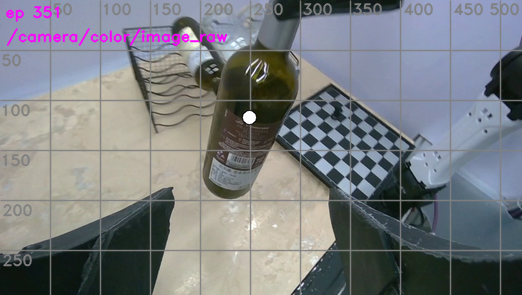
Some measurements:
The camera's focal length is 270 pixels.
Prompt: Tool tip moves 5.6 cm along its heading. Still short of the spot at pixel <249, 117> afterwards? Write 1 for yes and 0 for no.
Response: 1

